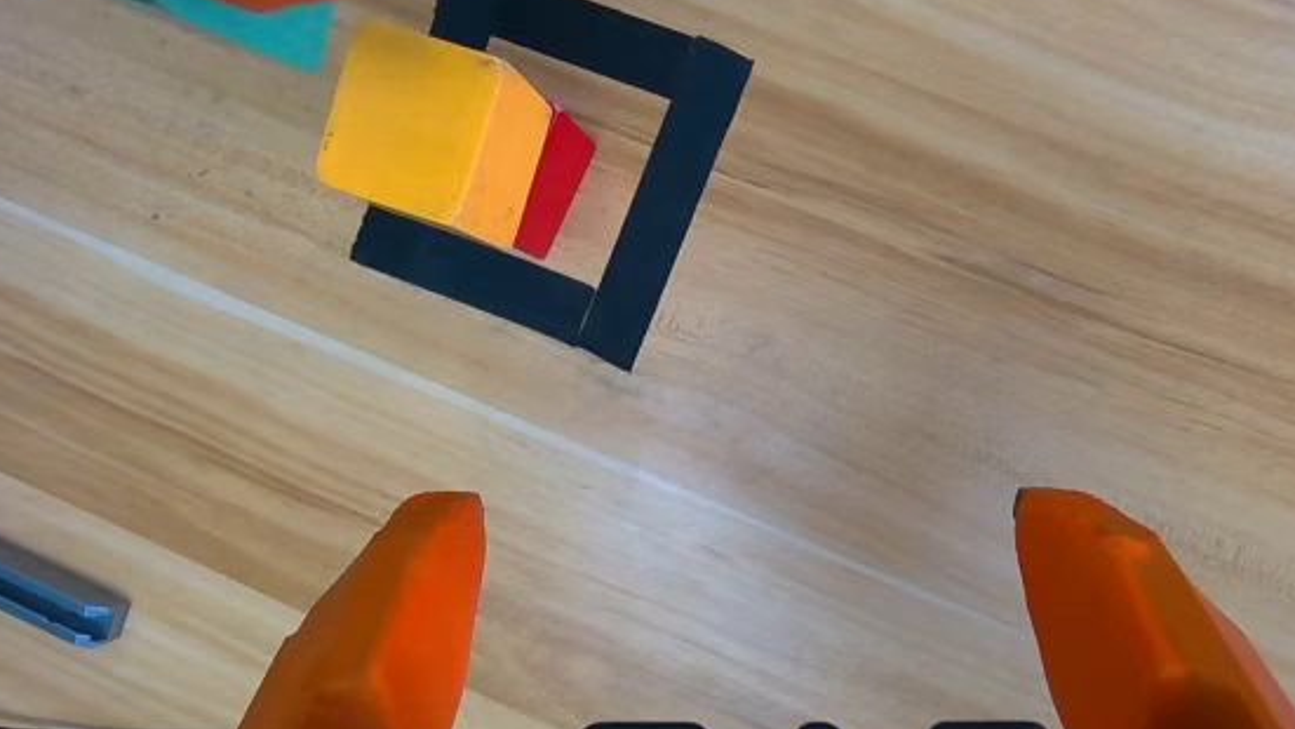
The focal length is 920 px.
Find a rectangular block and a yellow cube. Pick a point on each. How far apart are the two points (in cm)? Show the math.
Rectangular block: at (569, 146), depth ≈ 26.4 cm
Yellow cube: at (435, 135), depth ≈ 21.4 cm
Difference across the image ≈ 2.8 cm
Depth difference = 26.4 - 21.4 = 5.0 cm
Straight-line distance = √(difference across the image² + depth difference²) = √(2.8² + 5.0²) = 5.7 cm
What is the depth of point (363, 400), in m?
0.307
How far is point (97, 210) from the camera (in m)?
0.314
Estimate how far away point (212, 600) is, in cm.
32.0
